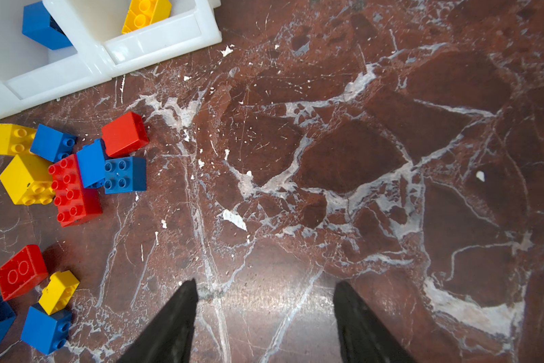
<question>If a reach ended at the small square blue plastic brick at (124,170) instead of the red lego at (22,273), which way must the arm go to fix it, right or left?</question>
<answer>Left</answer>
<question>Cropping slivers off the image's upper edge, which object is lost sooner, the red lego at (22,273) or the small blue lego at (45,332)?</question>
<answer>The red lego</answer>
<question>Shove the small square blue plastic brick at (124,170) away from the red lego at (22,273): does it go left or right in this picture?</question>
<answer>Right</answer>
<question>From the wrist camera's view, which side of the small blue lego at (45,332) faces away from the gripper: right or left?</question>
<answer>Left</answer>
